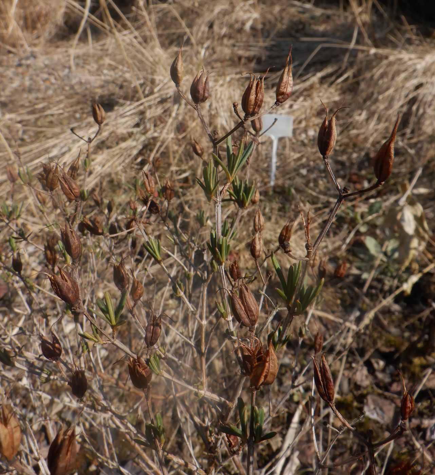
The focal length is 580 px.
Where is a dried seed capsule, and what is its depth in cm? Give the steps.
Location: (385, 156)
Endpoints: (378, 182), (398, 115)
Size in pixels = √((398 − 378)² + (182 − 115)²) = 70 px
True size ≈ 1.6 cm
Distance from the camera = focal length × true size / size in pixels = 580 × 1.6 / 70 = 13.3 cm
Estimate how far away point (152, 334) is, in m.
0.152
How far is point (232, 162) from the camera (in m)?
0.162
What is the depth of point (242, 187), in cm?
17.0
